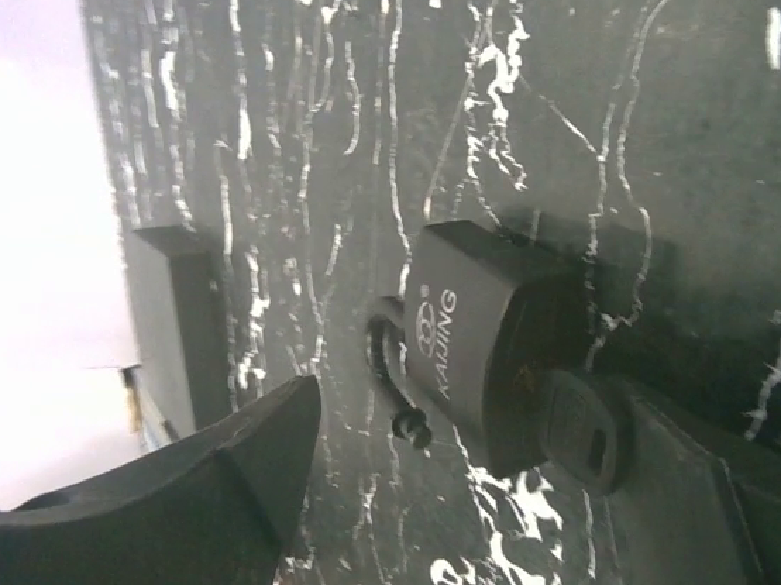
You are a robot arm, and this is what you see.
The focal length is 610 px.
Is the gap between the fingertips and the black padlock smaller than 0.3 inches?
No

